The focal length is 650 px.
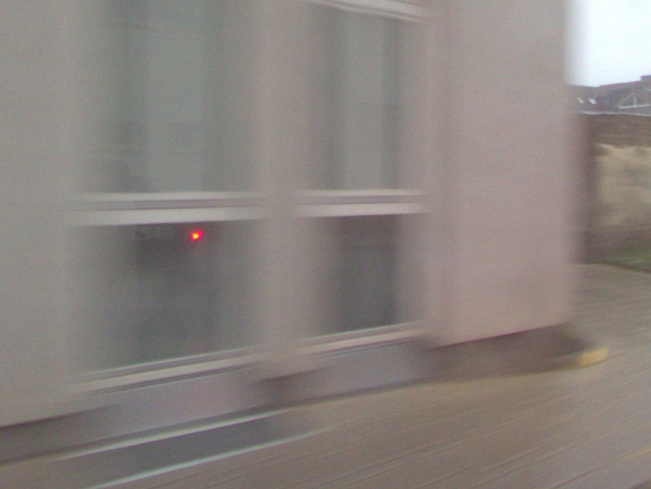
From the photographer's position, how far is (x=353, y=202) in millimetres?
4191

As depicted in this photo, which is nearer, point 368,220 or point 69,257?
point 69,257

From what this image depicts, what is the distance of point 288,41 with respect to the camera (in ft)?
11.9

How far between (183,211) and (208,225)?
10.8 inches

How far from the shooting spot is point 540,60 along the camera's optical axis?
4.64 meters

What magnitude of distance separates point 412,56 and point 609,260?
291 inches

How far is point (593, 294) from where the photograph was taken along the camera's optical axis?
796cm

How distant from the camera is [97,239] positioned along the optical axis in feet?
11.1

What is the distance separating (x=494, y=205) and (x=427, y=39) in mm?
1215

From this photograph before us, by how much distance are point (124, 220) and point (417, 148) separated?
2019 millimetres

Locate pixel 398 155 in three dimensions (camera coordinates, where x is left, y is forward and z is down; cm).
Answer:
(-53, 460, -61)

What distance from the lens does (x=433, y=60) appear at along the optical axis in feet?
14.3

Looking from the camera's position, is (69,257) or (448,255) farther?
(448,255)

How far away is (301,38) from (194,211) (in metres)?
1.12

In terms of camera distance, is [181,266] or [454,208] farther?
[454,208]

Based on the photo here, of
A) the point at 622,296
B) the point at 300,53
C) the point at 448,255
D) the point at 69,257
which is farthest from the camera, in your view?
the point at 622,296

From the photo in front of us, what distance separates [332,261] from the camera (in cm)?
450

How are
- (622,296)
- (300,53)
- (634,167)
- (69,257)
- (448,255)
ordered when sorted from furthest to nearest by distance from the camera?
1. (634,167)
2. (622,296)
3. (448,255)
4. (300,53)
5. (69,257)

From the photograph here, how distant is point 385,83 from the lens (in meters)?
4.46

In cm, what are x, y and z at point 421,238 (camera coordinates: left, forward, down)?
(-66, 447, -4)

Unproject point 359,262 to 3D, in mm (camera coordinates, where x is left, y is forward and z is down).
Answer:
(-234, 4438, 112)

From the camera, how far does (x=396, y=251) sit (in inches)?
185

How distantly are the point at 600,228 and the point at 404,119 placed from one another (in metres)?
7.20
